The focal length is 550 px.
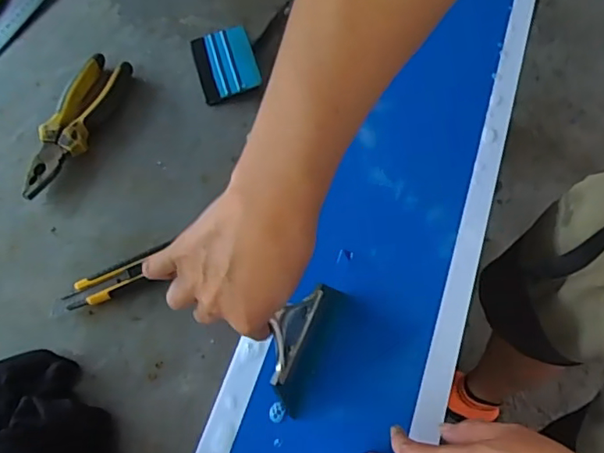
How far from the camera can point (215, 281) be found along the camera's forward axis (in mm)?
368

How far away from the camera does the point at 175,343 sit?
52.2 centimetres

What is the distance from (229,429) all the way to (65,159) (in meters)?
0.334

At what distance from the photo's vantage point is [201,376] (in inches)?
20.08

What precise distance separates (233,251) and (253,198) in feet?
0.138

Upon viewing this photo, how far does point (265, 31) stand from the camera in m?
0.677

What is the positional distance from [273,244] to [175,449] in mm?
255

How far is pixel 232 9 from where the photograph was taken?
70.2 cm

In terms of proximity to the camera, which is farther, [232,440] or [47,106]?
[47,106]

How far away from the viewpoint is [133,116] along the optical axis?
630 mm

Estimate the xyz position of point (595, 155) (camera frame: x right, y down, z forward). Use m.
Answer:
(0.803, -0.196, 1.498)

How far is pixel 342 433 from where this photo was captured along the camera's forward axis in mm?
491

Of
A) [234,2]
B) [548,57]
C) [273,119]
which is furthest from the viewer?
[548,57]

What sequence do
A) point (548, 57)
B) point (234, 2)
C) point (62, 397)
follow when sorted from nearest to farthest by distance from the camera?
1. point (62, 397)
2. point (234, 2)
3. point (548, 57)

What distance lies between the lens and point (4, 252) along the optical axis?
0.551m

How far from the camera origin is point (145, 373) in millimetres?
509

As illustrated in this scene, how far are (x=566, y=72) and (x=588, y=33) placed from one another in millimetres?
181

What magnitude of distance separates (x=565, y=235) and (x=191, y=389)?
1.326 feet

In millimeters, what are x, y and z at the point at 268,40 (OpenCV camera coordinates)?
(-42, -230, 677)

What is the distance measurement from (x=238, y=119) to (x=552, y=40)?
1.421 metres

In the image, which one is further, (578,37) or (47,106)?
(578,37)

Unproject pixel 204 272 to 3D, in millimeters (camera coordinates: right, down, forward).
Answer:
(-67, 32, 373)

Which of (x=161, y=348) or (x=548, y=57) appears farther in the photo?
(x=548, y=57)
